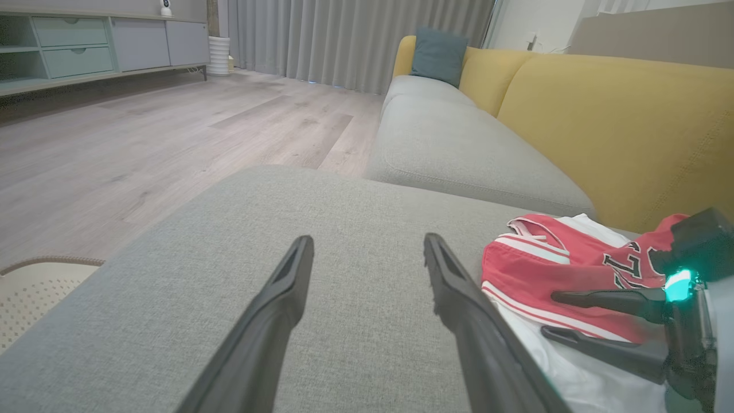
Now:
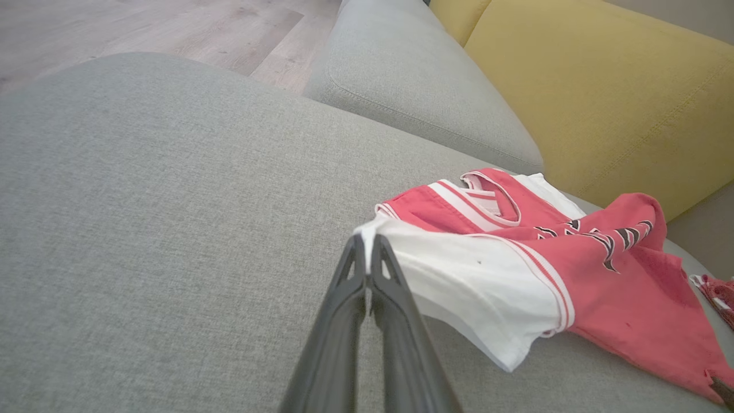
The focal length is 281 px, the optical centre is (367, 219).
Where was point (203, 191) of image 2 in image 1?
[325, 246]
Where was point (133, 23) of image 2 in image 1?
[230, 143]
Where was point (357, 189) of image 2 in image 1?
[423, 237]
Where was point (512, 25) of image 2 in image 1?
[537, 92]
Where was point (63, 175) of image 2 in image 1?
[245, 242]
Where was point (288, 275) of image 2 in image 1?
[386, 293]
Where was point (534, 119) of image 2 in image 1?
[575, 168]
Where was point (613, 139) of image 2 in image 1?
[655, 173]
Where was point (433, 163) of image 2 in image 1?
[480, 215]
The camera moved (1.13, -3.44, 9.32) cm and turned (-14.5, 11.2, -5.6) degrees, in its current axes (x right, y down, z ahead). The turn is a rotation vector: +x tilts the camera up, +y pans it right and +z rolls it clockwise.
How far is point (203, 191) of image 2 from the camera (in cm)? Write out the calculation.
Match in image 1: (325, 246)
Lens distortion: small
With the camera's turn undone = (325, 246) rotated by (14.5, -11.2, 5.6) degrees = (266, 167)
Disparity in x = 266 - 203 = 63 px
Pixels from centre = 266 - 367 = -101 px
Depth = (focal length · move right - pixels from centre · move ahead) / disparity = (281 · 1.13 - (-101) · 9.32) / 63 = (317.53 - (-941.32)) / 63 = 1258.85 / 63 = 20.0 cm
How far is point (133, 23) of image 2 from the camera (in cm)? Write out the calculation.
Match in image 1: (230, 143)
Lens distortion: too large to triangulate
Depth by eye ≈ 104.2 cm
